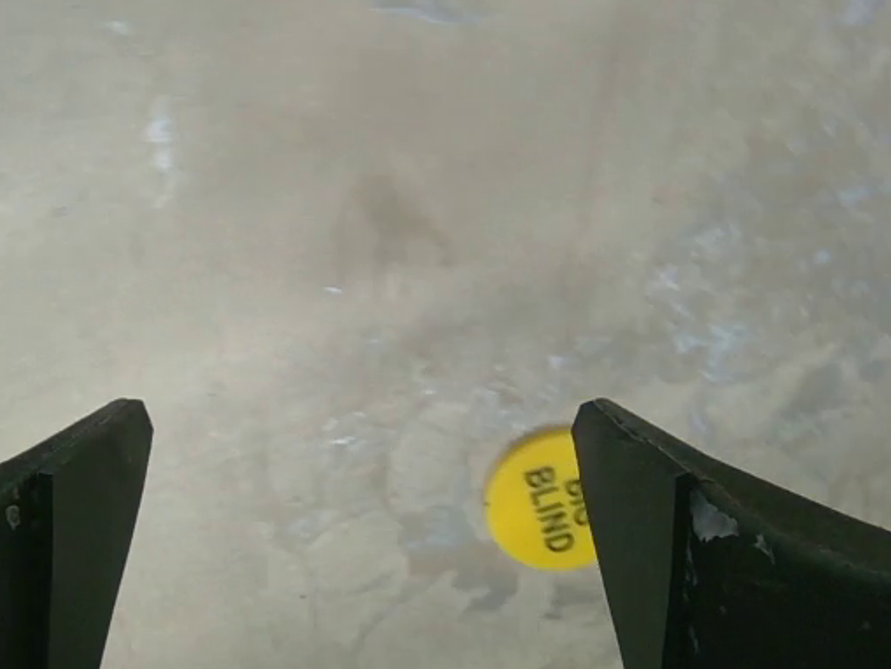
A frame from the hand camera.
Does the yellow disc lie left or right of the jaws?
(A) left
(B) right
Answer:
(B)
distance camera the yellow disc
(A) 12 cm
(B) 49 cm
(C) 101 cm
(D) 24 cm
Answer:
(D)
